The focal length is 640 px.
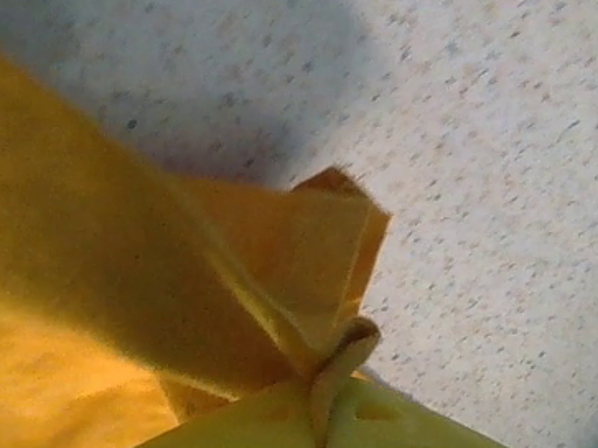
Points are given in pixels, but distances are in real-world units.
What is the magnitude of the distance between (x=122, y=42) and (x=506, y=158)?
6.37 inches

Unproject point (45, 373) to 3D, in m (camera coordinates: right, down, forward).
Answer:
(-0.074, 0.043, 0.191)

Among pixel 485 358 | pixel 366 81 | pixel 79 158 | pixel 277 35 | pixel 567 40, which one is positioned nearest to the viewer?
pixel 79 158

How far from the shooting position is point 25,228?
0.516 feet

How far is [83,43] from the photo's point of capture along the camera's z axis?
0.16m

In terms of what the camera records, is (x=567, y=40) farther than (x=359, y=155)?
Yes

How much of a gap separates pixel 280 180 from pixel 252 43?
1.86 inches

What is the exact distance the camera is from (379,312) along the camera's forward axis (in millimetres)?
265

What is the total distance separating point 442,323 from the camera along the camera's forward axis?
11.44 inches

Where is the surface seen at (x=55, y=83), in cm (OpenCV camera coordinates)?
(-6.1, -3.5, 16.0)

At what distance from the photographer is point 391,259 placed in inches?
9.95

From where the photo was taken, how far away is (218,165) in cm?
19.4

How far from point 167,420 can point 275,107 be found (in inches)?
4.60

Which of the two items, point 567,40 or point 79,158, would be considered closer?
point 79,158

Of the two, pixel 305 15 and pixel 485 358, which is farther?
pixel 485 358

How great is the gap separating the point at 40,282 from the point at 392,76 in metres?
0.12

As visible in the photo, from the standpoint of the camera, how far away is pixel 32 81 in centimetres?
15.0

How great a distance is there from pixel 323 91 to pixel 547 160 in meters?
0.12

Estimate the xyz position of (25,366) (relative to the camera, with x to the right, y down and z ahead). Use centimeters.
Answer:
(-7.8, 4.0, 18.7)

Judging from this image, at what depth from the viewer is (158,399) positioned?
22.3 cm

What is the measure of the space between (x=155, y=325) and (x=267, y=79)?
0.08 metres

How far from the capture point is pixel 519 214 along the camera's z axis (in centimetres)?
28.0

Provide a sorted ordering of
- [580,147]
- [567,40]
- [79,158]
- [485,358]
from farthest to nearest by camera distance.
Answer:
[485,358], [580,147], [567,40], [79,158]
